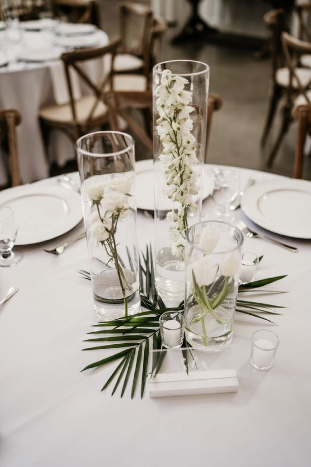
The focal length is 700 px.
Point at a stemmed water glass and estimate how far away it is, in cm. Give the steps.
Pixel: (225, 193)
Endpoints: (224, 220), (226, 168)
Size in pixels = sqrt((226 - 224)^2 + (220 - 168)^2) = 52 px
Physical size ≈ 16.2 cm
Distance = focal length * physical size / size in pixels = 700 * 16.2 / 52 = 218.1 cm
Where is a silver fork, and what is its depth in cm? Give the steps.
Pixel: (261, 236)
Endpoints: (237, 225), (297, 251)
Size in pixels = sqrt((297 - 237)^2 + (251 - 225)^2) = 65 px
Physical size ≈ 19.4 cm
Distance = focal length * physical size / size in pixels = 700 * 19.4 / 65 = 208.9 cm
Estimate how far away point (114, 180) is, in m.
1.605
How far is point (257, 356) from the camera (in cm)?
167.9
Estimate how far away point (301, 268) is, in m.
1.958
